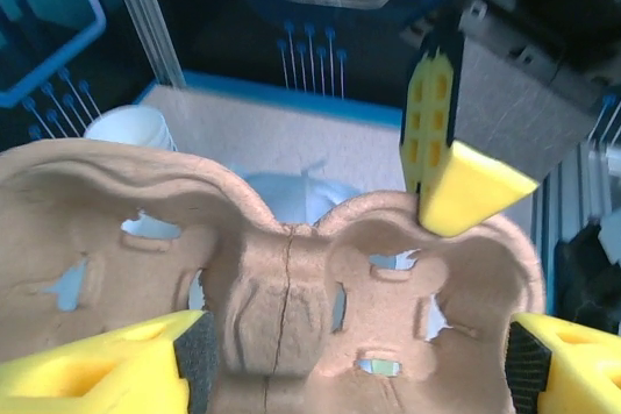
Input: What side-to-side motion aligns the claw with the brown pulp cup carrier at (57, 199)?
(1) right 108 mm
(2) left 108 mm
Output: 2
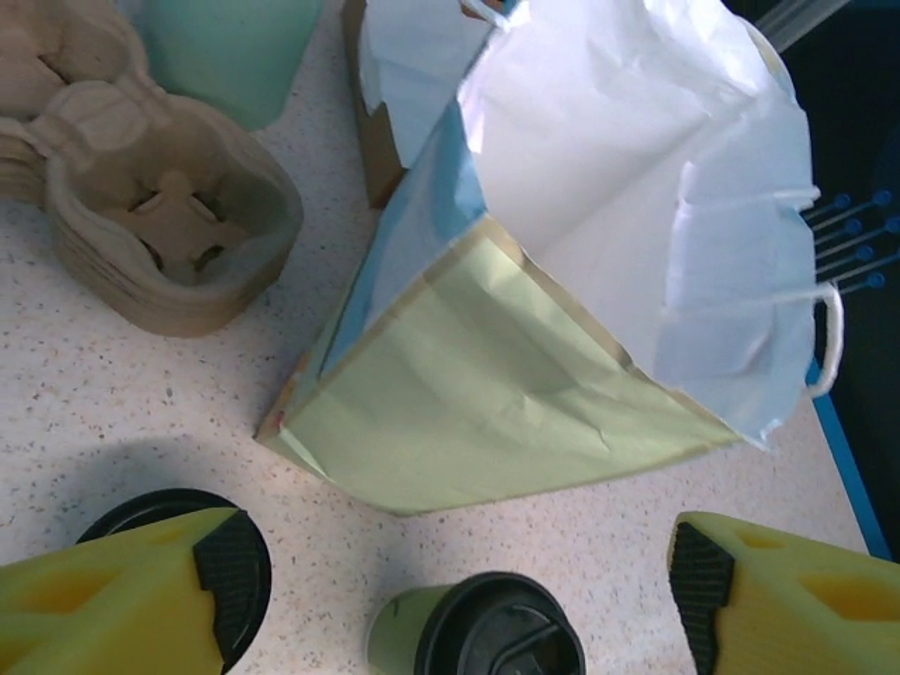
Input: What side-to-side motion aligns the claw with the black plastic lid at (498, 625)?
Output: right 19 mm
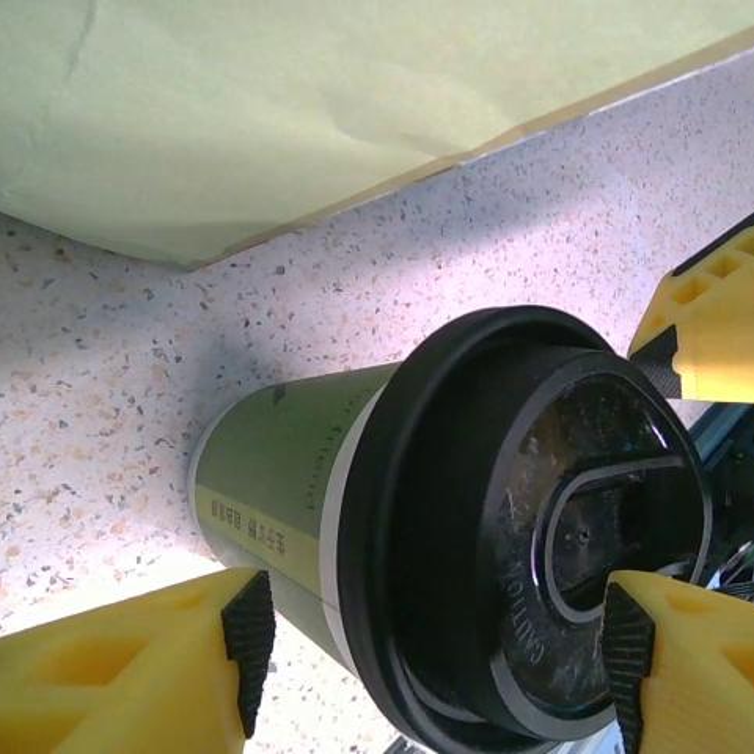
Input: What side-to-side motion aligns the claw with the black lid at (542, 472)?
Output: right 18 mm
